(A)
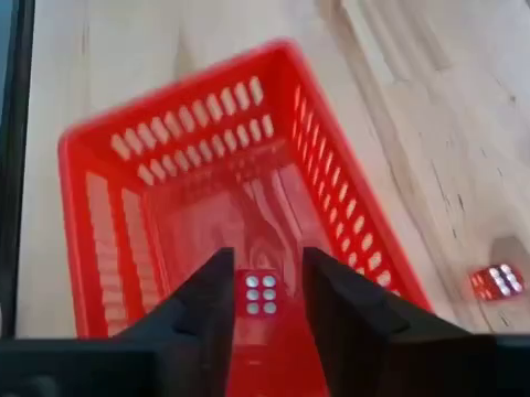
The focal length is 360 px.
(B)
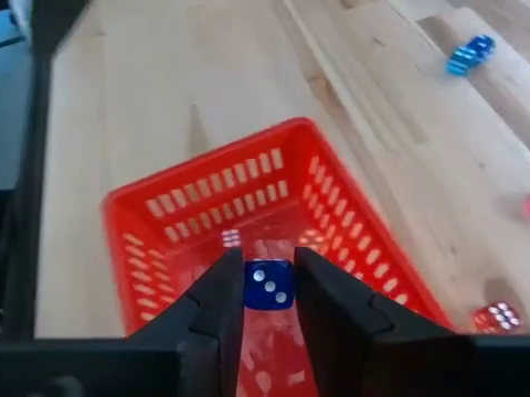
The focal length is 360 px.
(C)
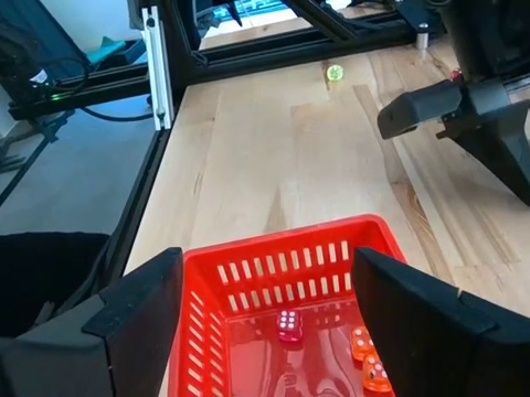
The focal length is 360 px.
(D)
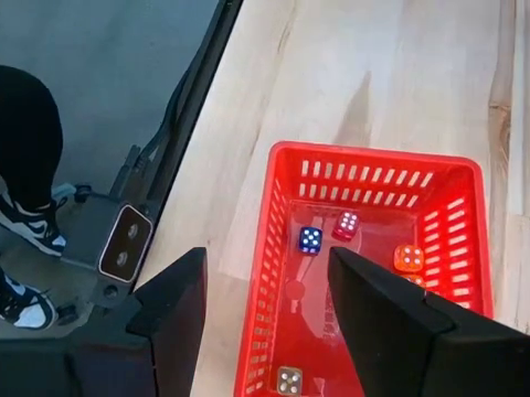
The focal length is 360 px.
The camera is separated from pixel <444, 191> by 21.7 cm.
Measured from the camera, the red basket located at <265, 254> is 19.5 cm away.
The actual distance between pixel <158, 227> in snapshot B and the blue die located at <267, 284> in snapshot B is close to 11.4 cm.
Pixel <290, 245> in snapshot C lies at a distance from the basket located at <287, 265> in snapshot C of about 1.4 cm.
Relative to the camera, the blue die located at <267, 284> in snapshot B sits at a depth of 10.1 cm.
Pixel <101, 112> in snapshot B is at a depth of 28.8 cm.
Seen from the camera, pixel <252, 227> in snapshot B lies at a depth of 21.7 cm.
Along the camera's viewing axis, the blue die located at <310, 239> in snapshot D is 23.1 cm out.
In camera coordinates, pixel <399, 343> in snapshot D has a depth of 6.9 cm.
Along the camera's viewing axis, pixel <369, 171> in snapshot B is 23.3 cm out.
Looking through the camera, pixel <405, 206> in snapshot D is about 24.3 cm away.
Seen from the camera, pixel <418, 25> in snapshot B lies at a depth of 29.9 cm.
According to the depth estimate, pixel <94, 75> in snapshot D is 131.5 cm from the camera.
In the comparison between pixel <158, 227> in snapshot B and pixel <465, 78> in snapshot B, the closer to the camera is pixel <158, 227> in snapshot B.
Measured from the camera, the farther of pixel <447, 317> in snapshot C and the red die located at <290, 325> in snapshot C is the red die located at <290, 325> in snapshot C.
